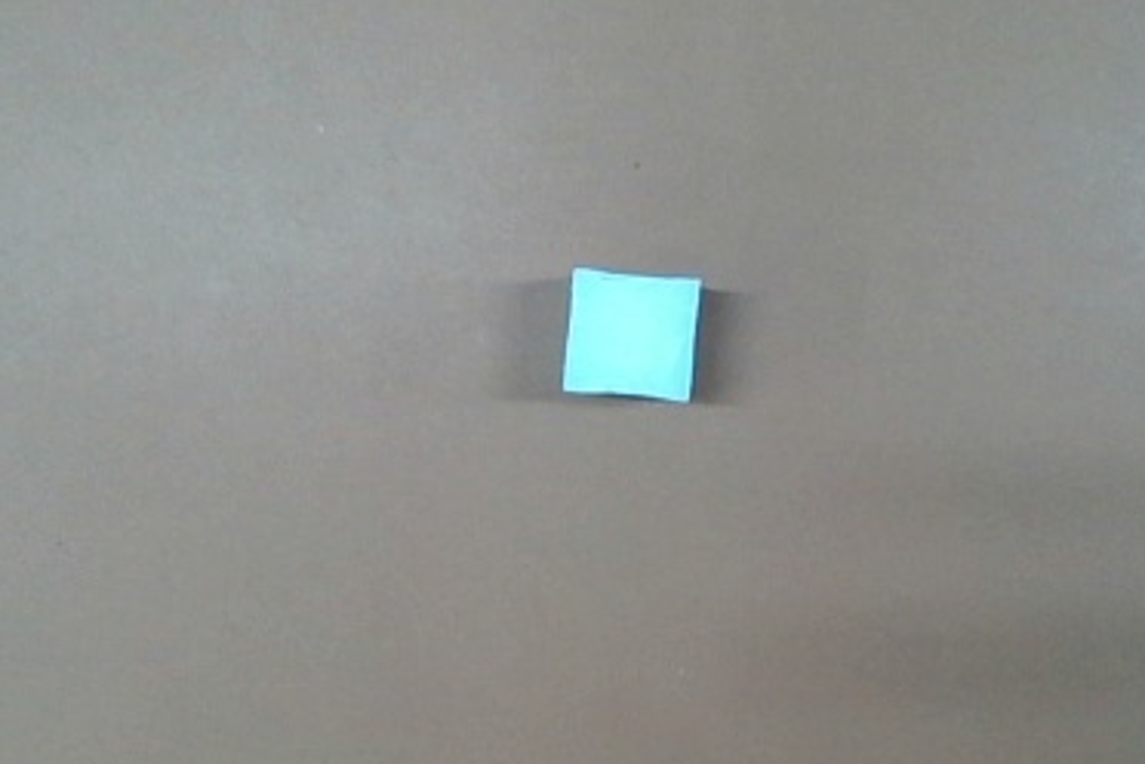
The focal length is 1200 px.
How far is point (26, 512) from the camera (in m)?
0.652
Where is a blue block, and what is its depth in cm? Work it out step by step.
Location: (635, 321)
Edges: (570, 330), (693, 341)
Span in pixels = √((693 - 570)² + (341 - 330)²) = 123 px
Actual span ≈ 5.9 cm
Distance = focal length × actual span / span in pixels = 1200 × 5.9 / 123 = 57.6 cm
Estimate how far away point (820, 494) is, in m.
0.633
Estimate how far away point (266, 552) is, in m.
0.649
